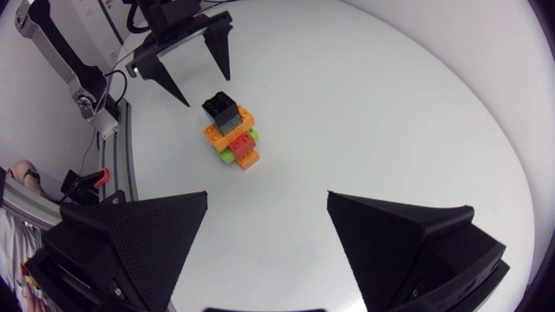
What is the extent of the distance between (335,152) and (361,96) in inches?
5.58

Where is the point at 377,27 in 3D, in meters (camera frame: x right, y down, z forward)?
(0.366, -0.404, 0.509)

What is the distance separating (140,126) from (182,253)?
41.1 cm

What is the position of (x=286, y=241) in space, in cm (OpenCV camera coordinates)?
(2.2, 12.7, 24.0)

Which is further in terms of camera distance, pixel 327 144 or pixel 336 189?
pixel 327 144

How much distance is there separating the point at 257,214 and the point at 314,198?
82 millimetres

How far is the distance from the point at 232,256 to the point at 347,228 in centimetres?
20.5

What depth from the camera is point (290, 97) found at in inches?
14.42

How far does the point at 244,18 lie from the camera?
0.601 m

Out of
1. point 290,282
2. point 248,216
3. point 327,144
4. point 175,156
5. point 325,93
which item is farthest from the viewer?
point 325,93

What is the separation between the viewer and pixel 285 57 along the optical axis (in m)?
0.438

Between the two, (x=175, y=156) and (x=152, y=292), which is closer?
(x=152, y=292)

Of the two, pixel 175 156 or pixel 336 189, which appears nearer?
pixel 336 189

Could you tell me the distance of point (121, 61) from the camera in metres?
0.616

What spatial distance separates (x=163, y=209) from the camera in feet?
0.215

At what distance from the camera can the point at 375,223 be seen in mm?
63

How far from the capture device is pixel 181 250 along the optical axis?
0.077 m

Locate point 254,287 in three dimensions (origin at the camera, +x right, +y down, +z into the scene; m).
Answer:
(-0.020, 0.186, 0.211)

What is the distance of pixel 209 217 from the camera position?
0.876 ft

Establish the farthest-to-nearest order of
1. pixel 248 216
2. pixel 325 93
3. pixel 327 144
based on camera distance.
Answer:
1. pixel 325 93
2. pixel 327 144
3. pixel 248 216

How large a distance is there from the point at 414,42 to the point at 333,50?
349 mm

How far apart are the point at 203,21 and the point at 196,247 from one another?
12.59 inches

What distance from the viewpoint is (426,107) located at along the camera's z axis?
1.057ft
